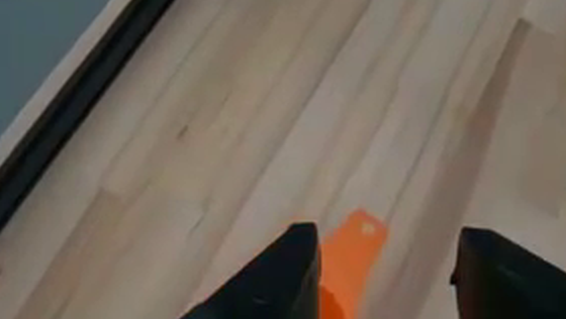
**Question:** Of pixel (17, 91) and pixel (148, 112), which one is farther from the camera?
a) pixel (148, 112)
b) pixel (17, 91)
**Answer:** b

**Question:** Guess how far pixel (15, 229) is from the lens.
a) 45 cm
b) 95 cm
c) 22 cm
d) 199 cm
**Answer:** a

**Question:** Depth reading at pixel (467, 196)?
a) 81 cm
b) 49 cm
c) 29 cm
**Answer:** b

